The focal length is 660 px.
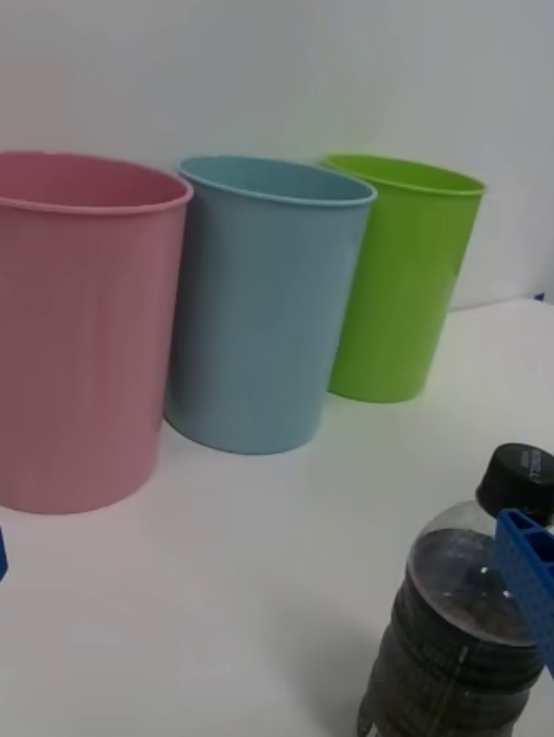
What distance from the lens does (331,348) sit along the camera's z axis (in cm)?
56.9

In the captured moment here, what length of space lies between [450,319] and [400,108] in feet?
1.081

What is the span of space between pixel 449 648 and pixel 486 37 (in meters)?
0.689

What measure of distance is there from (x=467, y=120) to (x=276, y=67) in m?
0.297

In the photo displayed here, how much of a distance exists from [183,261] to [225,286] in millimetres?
43

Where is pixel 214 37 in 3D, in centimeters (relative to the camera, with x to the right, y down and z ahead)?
(-5.3, -27.9, 54.4)

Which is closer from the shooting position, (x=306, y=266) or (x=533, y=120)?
(x=306, y=266)

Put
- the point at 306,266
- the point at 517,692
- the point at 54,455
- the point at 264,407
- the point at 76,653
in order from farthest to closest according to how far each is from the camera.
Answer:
the point at 264,407 > the point at 306,266 > the point at 54,455 > the point at 76,653 > the point at 517,692

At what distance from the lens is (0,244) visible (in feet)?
1.219

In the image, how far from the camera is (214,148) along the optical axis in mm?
595

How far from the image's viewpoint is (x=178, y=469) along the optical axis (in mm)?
538

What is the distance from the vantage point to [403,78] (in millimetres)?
694

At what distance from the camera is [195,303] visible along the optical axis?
20.57 inches

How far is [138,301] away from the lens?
421mm

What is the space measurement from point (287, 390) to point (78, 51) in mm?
310

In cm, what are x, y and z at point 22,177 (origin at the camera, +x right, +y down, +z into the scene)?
(-18.9, -14.2, 47.9)

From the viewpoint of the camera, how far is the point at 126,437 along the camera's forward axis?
46.9 cm

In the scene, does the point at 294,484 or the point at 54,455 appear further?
the point at 294,484

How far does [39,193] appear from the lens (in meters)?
0.490

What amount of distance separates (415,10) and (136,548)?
57.9 centimetres

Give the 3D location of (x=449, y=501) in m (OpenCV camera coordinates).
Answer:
(0.142, 0.110, 0.554)

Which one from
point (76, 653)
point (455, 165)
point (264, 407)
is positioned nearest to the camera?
point (76, 653)
